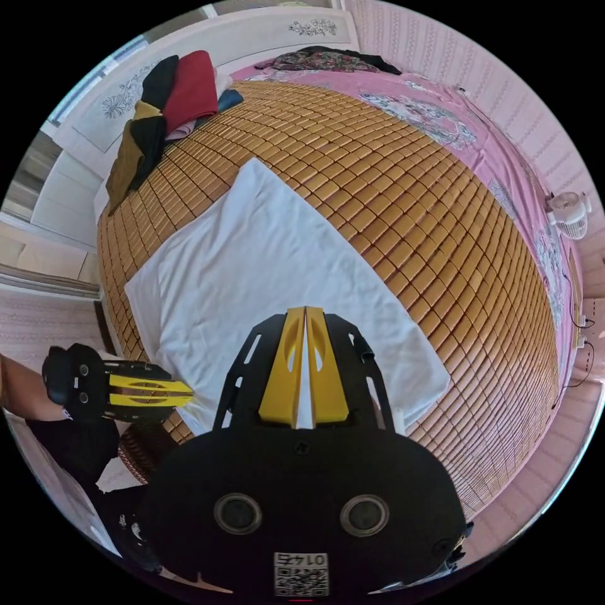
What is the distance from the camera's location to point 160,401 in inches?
6.76

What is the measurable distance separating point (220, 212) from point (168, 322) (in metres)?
0.18

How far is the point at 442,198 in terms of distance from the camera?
0.660ft

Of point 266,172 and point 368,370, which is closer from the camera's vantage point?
point 368,370

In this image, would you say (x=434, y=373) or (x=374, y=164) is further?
(x=374, y=164)

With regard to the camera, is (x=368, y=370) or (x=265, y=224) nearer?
(x=368, y=370)

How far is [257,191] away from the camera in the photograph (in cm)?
22.3

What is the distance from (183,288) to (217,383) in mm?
142

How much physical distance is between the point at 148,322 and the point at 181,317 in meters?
0.08

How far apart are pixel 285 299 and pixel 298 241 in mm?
76

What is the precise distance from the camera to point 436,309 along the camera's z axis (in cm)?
19.0

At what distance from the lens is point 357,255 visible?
0.21 meters

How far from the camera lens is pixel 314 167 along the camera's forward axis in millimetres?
226

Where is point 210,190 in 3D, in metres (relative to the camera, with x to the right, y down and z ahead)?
(-0.157, -0.198, 0.236)

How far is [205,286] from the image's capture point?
0.714 feet

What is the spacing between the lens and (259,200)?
22.2cm

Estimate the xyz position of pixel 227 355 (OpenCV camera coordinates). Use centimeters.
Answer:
(-9.4, 6.0, 20.7)

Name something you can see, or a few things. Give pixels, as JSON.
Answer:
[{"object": "small fan", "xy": [570, 214]}, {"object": "dark garment", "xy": [328, 60]}, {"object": "pink sheet", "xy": [441, 120]}]
